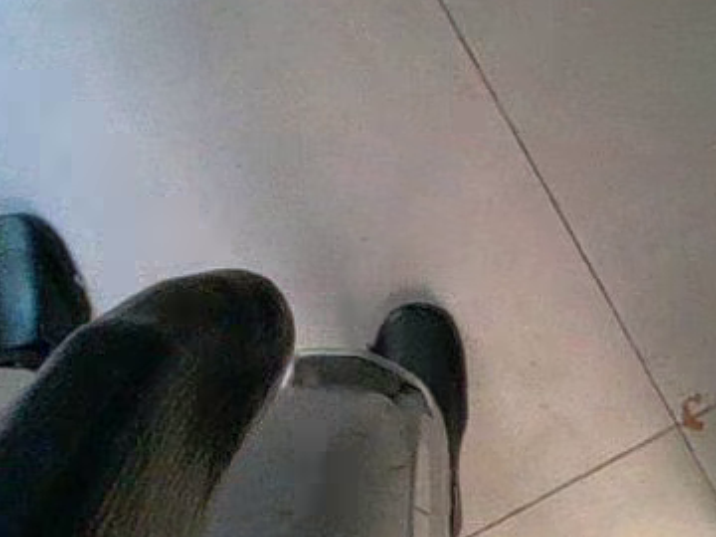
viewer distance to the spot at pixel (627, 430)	57.9 cm
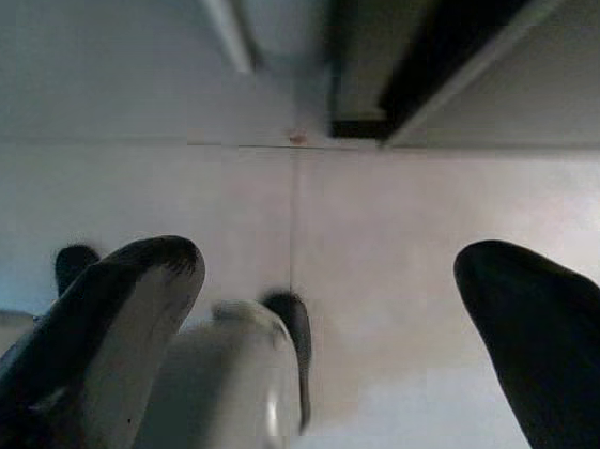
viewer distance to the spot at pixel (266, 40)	55.7 cm
